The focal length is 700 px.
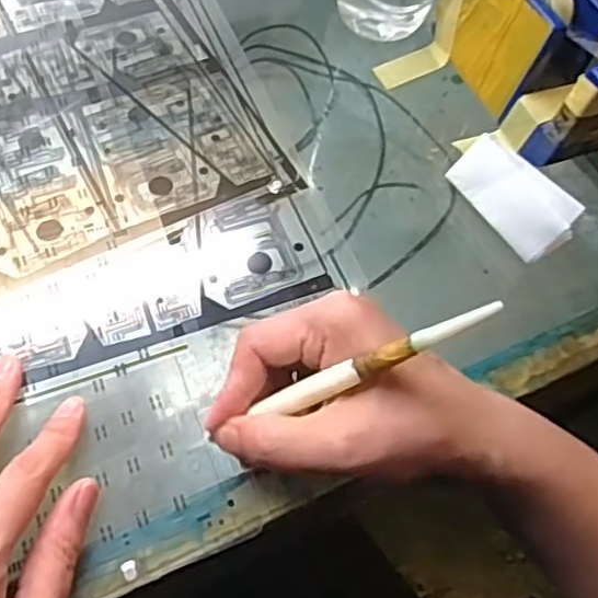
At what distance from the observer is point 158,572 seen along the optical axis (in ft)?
1.027

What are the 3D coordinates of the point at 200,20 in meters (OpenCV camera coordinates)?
(-0.067, -0.190, 0.451)

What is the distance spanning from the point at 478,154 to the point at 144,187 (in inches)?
7.47

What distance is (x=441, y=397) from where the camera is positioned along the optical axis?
303 millimetres

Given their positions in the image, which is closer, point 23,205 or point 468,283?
point 23,205

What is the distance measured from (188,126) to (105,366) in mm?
154

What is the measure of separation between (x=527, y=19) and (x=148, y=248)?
0.814ft

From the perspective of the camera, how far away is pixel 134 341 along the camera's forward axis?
0.346m

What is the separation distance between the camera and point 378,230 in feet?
1.987

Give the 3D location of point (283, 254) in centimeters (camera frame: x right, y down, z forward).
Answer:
(-1.0, -2.5, 38.2)

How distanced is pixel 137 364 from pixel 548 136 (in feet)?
0.856

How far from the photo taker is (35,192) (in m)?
0.371

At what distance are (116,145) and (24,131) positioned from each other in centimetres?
5.6

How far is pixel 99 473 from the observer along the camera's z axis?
0.319 m

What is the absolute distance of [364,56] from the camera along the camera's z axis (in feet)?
2.270

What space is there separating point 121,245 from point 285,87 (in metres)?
0.360

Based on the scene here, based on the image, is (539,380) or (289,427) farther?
(539,380)

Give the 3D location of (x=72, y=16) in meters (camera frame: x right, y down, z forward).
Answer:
(-0.152, -0.189, 0.433)

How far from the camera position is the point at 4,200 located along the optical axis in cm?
36.6

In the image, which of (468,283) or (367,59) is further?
(367,59)

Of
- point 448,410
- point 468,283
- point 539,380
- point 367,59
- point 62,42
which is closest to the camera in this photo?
point 448,410

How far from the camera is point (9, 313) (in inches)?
13.34

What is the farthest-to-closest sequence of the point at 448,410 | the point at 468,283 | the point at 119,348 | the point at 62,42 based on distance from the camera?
the point at 468,283
the point at 62,42
the point at 119,348
the point at 448,410
